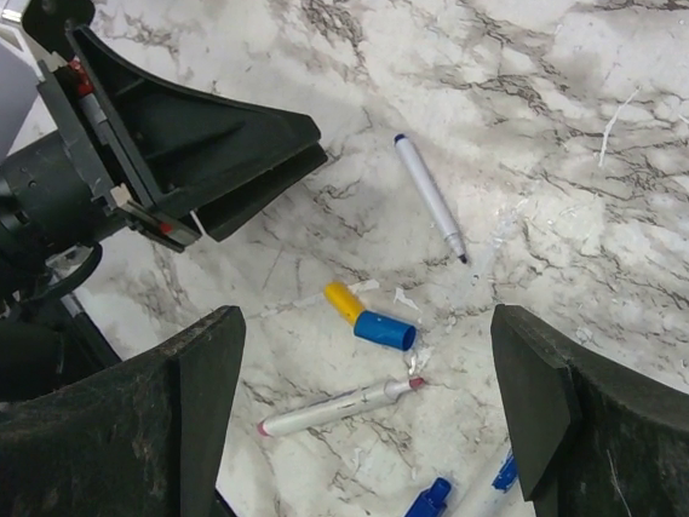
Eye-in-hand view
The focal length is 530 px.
Which is nearer to the camera, would you say: pixel (253, 417) or pixel (213, 390)?
1: pixel (253, 417)
2: pixel (213, 390)
2
How far is pixel (371, 309) from me, looking through this camera?
1: 66.7 cm
2: 30.5 cm
2
How far would I have to move to get from pixel (253, 417) to pixel (213, 390) in a straight line?
1: 10.6 cm
2: 5.0 cm
3: 22.8 cm
3
